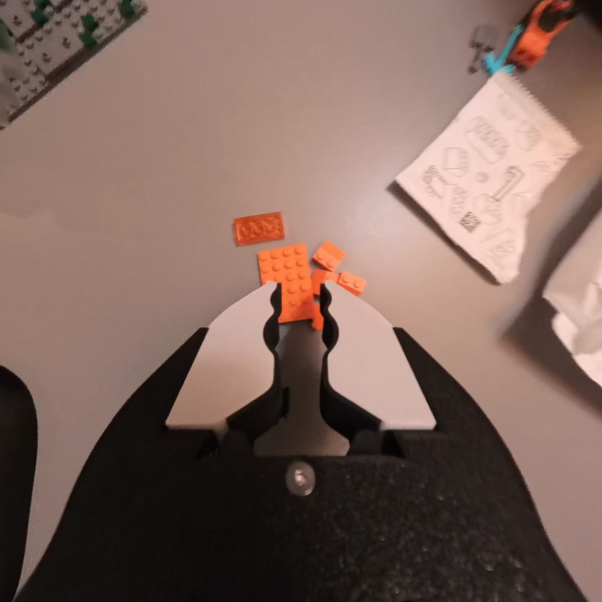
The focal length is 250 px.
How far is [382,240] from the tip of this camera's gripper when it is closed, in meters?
0.068

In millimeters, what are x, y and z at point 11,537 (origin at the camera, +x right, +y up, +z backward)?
(-184, -151, -161)

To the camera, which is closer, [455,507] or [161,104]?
[455,507]

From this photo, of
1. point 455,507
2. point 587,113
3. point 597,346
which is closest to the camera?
point 455,507

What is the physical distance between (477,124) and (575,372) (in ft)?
0.578

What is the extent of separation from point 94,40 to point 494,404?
35.8 cm

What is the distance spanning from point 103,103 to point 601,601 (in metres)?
0.473

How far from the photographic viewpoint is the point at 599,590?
0.169 metres

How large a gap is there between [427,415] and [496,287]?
0.485 feet

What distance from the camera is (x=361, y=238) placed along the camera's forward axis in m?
0.169

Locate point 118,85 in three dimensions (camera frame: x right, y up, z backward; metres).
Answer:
(-0.123, 0.146, -0.171)

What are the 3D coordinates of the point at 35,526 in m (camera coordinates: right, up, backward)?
(-0.179, -0.152, -0.170)

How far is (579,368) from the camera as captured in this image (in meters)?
0.168

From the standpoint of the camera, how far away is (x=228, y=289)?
171 mm

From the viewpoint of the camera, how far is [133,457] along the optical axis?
56mm

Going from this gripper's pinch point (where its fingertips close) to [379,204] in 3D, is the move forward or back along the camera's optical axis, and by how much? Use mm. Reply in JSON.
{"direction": "forward", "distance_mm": 25}

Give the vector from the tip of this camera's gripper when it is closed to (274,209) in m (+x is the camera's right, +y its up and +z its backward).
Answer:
(-0.018, 0.053, -0.026)

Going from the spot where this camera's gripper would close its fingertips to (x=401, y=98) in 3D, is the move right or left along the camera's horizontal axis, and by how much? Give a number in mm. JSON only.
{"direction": "right", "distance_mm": 67}

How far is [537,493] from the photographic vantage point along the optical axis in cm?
16.9

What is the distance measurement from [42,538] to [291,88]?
0.346m

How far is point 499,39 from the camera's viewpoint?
16.7cm

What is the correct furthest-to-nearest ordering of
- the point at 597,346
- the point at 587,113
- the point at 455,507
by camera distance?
1. the point at 587,113
2. the point at 597,346
3. the point at 455,507

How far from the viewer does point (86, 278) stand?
171mm

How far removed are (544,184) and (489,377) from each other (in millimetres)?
130

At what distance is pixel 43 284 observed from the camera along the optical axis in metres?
0.172

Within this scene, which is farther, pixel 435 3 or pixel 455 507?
pixel 435 3

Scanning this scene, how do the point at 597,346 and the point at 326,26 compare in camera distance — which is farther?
the point at 326,26
